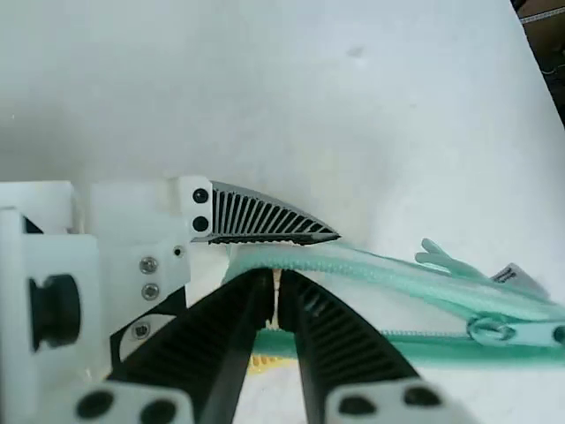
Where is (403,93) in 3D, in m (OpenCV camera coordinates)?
(0.091, -0.097, 0.327)

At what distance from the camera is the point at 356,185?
0.32 meters

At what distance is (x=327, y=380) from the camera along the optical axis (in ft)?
0.28

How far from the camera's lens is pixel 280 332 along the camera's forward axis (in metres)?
0.13

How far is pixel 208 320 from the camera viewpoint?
0.11 metres

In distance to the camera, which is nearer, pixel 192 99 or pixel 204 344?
pixel 204 344

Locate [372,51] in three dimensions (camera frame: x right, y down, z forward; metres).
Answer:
(0.066, -0.130, 0.323)

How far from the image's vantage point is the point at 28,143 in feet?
0.89

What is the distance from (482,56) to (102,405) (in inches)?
14.66

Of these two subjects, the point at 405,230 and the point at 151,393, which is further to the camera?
the point at 405,230

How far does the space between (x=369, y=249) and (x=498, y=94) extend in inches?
6.92

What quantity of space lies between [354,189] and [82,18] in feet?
0.77

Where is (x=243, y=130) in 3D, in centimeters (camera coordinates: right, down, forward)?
(-3.7, -6.2, 30.1)

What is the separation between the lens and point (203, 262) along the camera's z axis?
0.950ft

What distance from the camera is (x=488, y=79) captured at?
1.120ft

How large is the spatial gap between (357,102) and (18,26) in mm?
249

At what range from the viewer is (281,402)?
11.52 inches

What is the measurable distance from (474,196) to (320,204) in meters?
0.13

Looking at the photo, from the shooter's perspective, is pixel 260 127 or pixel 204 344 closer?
pixel 204 344

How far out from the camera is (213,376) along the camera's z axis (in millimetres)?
87

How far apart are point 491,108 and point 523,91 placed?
0.116ft
